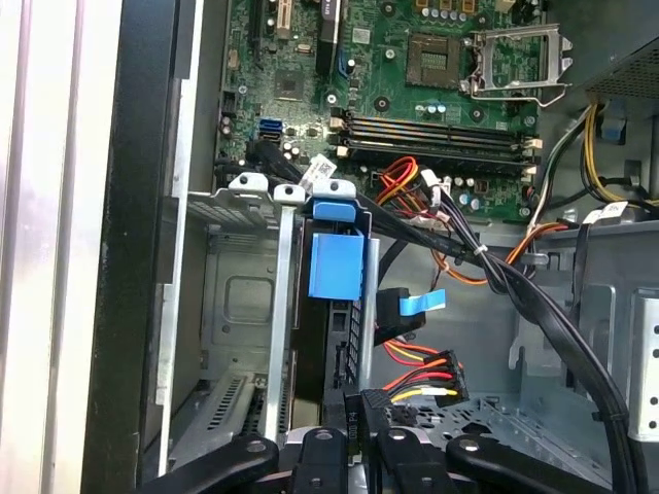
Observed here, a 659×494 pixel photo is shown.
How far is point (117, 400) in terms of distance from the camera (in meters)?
0.14

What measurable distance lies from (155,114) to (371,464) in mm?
134

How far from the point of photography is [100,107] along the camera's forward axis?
0.31m

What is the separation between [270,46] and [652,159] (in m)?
0.33

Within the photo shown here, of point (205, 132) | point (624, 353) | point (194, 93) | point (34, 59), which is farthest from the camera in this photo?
point (34, 59)

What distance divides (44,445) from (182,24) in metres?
0.32

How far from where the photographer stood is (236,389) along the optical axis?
271mm

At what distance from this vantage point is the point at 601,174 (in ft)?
1.10

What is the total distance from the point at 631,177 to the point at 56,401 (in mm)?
490

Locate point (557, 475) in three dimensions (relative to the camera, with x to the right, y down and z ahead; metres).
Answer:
(0.052, 0.051, 0.092)

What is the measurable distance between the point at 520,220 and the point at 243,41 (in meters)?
0.25

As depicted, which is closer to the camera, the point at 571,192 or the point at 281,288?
the point at 281,288

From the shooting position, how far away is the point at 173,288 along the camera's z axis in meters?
0.15

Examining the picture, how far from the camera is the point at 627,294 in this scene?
0.22m

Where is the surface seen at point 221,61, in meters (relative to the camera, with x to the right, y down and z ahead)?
(-0.077, -0.140, 0.299)

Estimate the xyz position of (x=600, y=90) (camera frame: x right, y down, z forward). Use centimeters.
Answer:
(19.6, -11.6, 28.9)

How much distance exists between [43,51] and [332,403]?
1.128ft

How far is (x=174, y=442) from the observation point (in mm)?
189

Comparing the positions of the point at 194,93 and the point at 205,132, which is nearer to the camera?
the point at 194,93

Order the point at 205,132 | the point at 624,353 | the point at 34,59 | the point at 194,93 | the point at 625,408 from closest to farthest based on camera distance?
1. the point at 194,93
2. the point at 625,408
3. the point at 624,353
4. the point at 205,132
5. the point at 34,59

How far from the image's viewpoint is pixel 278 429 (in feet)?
0.55

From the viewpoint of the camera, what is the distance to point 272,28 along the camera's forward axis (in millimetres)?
300

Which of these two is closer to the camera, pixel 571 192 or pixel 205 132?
pixel 205 132
